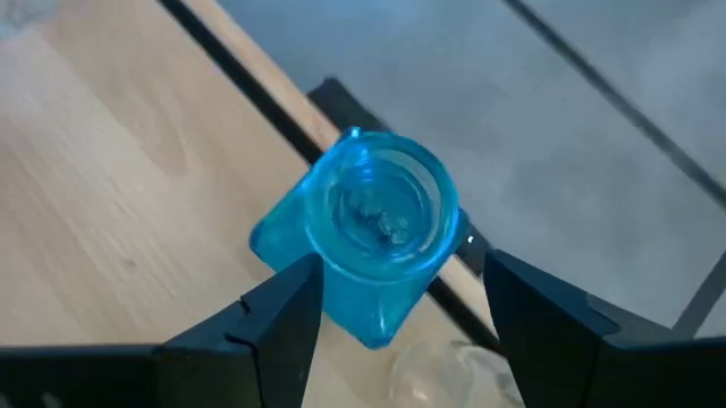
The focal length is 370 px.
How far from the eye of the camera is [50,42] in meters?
0.24

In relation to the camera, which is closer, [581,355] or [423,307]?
[581,355]

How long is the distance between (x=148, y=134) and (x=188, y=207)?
0.185ft

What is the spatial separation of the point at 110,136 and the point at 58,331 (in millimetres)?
116

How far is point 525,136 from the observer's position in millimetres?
1328

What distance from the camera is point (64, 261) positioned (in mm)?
206

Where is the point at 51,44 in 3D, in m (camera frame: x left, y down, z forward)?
(0.207, -0.104, 0.237)

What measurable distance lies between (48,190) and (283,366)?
228mm

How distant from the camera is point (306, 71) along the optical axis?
4.181ft

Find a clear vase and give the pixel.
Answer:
(447, 368)

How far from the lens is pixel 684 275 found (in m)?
1.27

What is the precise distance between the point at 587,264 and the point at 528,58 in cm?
80.5

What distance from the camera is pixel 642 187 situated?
1340 mm

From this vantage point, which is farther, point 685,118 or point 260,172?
point 685,118

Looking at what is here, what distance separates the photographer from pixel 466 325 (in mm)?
234

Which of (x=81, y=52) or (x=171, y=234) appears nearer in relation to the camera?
(x=171, y=234)

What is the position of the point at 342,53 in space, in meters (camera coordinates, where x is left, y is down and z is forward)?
(0.096, -0.542, 1.314)

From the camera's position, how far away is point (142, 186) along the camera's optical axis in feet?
0.73
